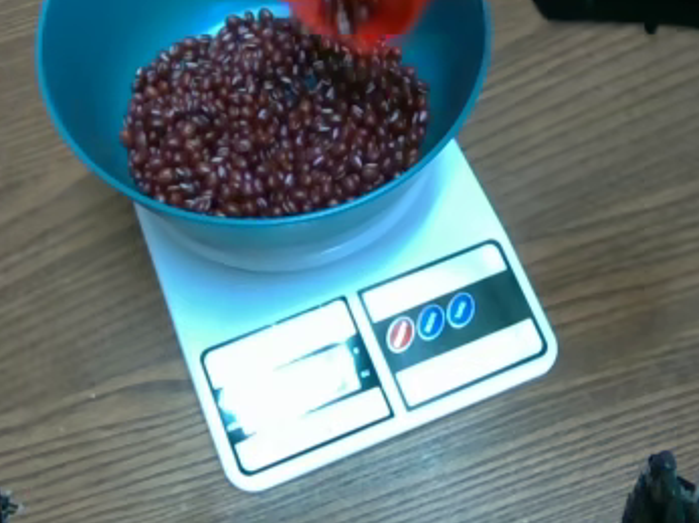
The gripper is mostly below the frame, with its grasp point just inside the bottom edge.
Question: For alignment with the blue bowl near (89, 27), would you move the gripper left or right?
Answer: left

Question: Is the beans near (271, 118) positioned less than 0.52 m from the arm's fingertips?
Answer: Yes.

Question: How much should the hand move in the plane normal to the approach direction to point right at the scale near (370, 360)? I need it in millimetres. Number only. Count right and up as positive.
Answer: (20, -86)

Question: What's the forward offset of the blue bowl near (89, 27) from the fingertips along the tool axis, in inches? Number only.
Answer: 8.3

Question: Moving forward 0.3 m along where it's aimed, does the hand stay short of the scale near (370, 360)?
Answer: No.

